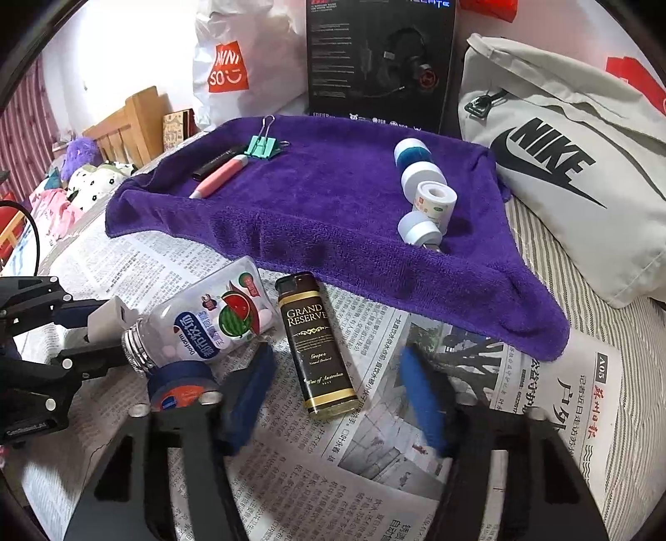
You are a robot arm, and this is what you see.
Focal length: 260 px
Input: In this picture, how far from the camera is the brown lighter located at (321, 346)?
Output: 11.6 cm.
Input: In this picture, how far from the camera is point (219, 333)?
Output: 10.8 cm.
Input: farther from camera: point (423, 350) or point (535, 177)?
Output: Point (535, 177).
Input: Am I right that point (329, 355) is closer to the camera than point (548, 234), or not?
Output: Yep.
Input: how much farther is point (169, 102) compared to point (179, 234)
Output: 37.4 cm.
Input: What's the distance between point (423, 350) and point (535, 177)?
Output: 20.8 cm.
